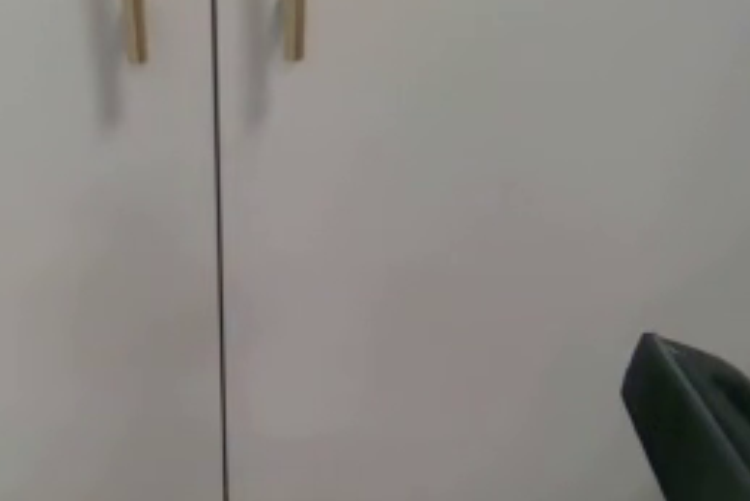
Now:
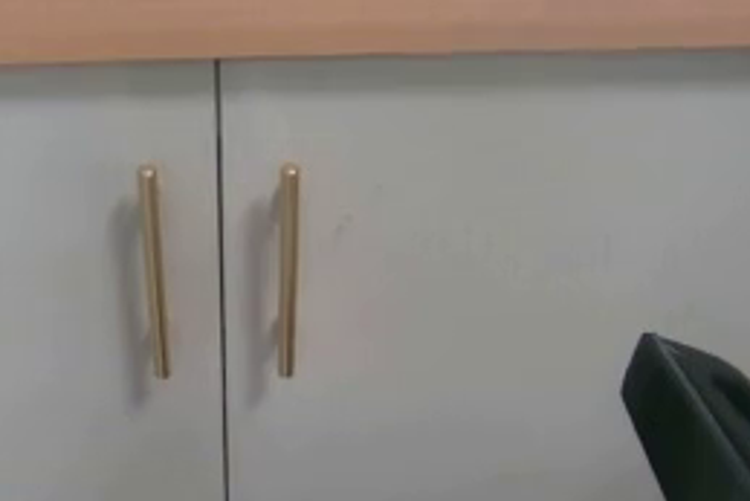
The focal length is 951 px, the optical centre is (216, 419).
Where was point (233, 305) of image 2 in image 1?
out of view
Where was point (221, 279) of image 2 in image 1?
out of view
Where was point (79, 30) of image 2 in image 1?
out of view
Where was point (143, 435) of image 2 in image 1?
[117, 169]
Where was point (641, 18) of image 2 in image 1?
out of view
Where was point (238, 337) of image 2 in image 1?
[234, 18]
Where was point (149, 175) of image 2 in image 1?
out of view
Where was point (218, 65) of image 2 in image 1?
out of view
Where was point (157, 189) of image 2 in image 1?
out of view
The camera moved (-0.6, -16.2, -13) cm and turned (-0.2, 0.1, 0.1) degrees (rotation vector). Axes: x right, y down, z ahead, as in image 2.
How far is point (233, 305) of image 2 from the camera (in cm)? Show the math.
Match in image 1: out of view, so can't triangulate
Estimated depth ≈ 61.7 cm
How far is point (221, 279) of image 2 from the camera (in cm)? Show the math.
Match in image 1: out of view, so can't triangulate
Estimated depth ≈ 60.7 cm
